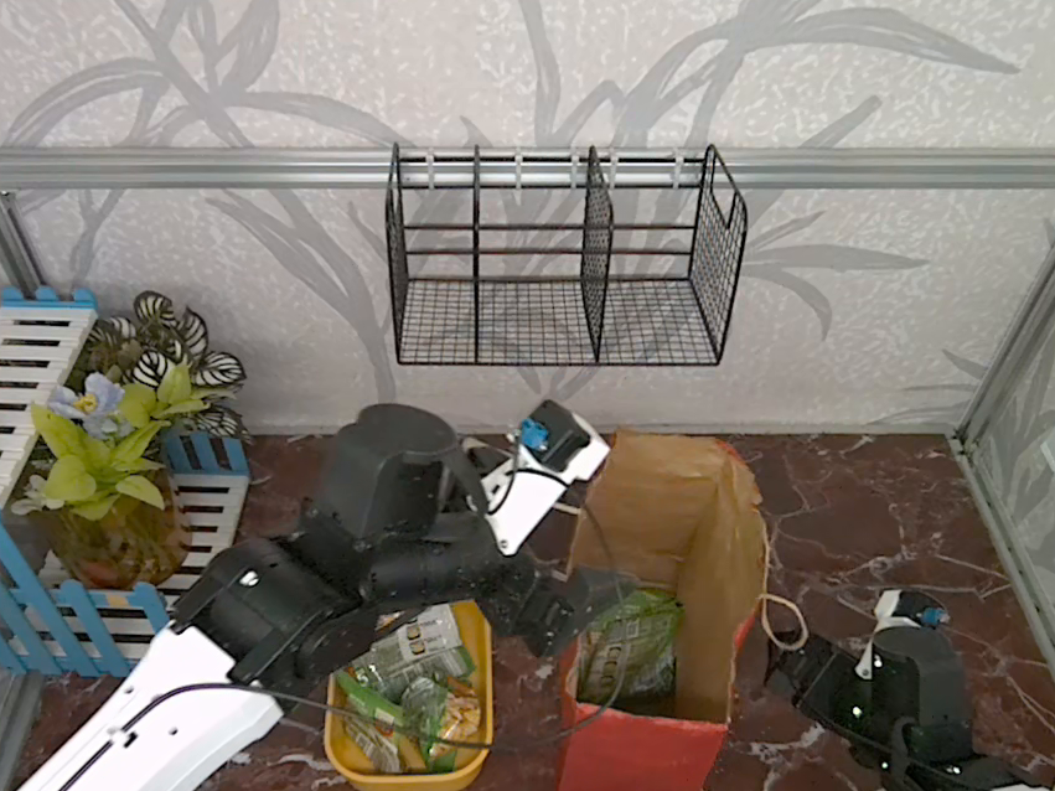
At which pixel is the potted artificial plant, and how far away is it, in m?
(109, 482), 0.851 m
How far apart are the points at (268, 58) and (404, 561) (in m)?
0.625
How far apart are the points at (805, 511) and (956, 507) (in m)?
0.193
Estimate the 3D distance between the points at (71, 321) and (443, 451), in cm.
65.3
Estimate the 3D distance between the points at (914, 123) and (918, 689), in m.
0.622
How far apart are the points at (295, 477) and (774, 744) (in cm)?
66.9
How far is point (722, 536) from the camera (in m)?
0.895
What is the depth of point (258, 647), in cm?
45.3
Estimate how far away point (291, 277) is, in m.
1.091
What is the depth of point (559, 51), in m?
0.898
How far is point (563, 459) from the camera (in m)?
0.544
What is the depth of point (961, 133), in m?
0.961
